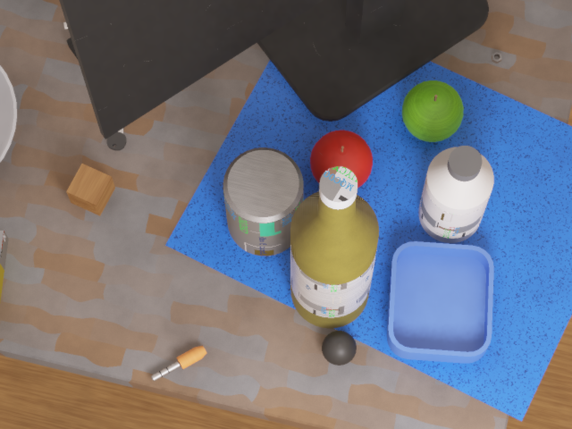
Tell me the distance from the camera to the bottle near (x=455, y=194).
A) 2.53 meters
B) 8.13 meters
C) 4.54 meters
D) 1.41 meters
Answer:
D
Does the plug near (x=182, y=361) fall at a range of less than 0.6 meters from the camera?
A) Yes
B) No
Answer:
B
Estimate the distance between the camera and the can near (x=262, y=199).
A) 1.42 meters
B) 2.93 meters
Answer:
A
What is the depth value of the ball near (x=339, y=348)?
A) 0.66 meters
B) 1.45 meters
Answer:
B
